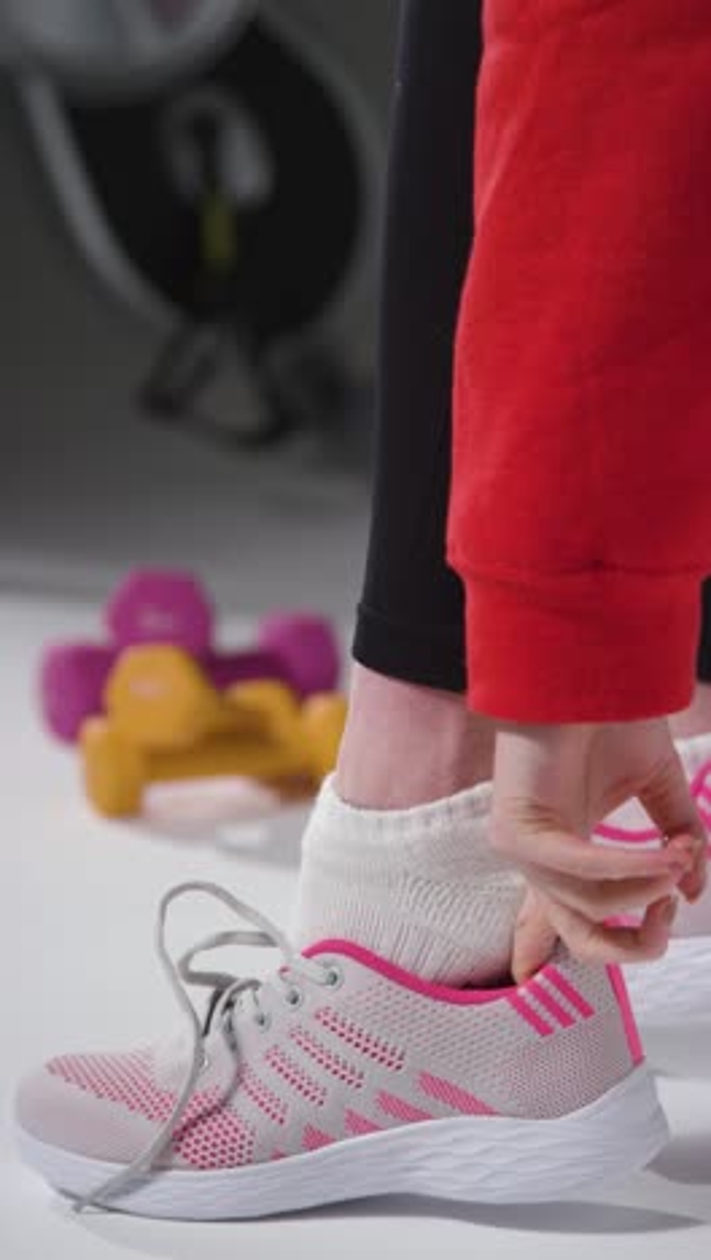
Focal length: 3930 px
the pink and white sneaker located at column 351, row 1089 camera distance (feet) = 5.2
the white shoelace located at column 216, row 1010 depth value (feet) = 5.3
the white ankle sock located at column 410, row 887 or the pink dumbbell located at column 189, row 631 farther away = pink dumbbell
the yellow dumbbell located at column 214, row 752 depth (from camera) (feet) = 7.4
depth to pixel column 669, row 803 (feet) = 4.8
